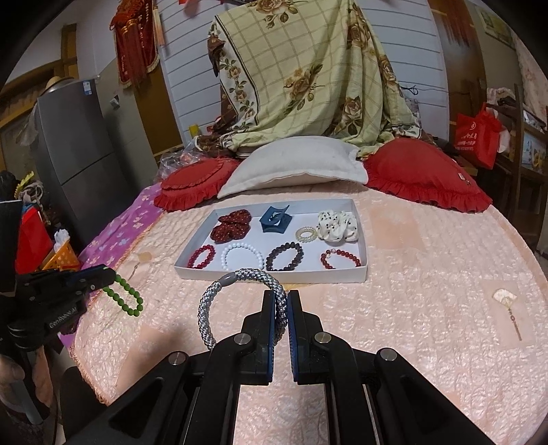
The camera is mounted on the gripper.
Prompt: Tell me how far into the scene pixel (283, 178) sits, measured from the camera. Reply in plain English.
Response: Roughly 0.534 m.

Prompt: what depth is pixel (301, 151) at
Reply in plain English.
Response: That's 0.534 m.

Prompt: For pixel (276, 139) and pixel (230, 352), whose distance to the camera is larger? Reply in plain English.
Response: Pixel (276, 139) sits farther back.

Prompt: How far back from the lens is pixel (299, 81)? Reply in plain English.
Response: Somewhere near 0.797 m.

Prompt: Give me the range from the camera to pixel (216, 297). Reply in plain English.
Response: That's 0.326 m.

